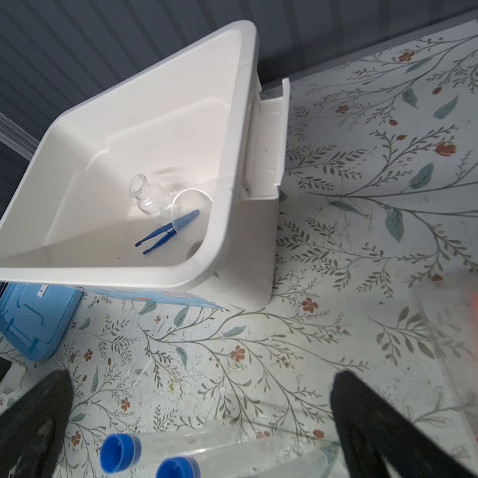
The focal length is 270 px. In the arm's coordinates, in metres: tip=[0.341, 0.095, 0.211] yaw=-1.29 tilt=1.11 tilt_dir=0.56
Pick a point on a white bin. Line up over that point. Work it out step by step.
White bin: at (185, 125)
Where the gripper would land: (306, 404)
Error right in the picture ≈ -0.071 m
Error up in the picture ≈ 0.288 m
Picture right, in the arm's axes = (cos(yaw), sin(yaw)) = (cos(-1.29), sin(-1.29)) = (0.277, -0.961)
Picture up, in the arm's axes = (-sin(yaw), cos(yaw)) = (0.961, 0.277)
Move = error right × picture right + error up × picture up = -0.071 × (0.277, -0.961) + 0.288 × (0.961, 0.277) = (0.257, 0.148) m
Target = tip + move = (0.341, 0.095) + (0.257, 0.148) = (0.598, 0.243) m
Length of the move = √(0.257² + 0.148²) = 0.297 m
Lined up already (within 0.02 m)? 0.297 ≥ 0.02, so no
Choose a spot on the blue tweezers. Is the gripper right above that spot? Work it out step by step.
Blue tweezers: at (185, 220)
Where the gripper would land: (306, 404)
Error right in the picture ≈ -0.127 m
Error up in the picture ≈ 0.226 m
Picture right, in the arm's axes = (cos(yaw), sin(yaw)) = (cos(-1.29), sin(-1.29)) = (0.277, -0.961)
Picture up, in the arm's axes = (-sin(yaw), cos(yaw)) = (0.961, 0.277)
Move = error right × picture right + error up × picture up = -0.127 × (0.277, -0.961) + 0.226 × (0.961, 0.277) = (0.182, 0.185) m
Target = tip + move = (0.341, 0.095) + (0.182, 0.185) = (0.523, 0.280) m
Length of the move = √(0.182² + 0.185²) = 0.260 m
Lined up (within 0.02 m)? 0.260 ≥ 0.02, so no
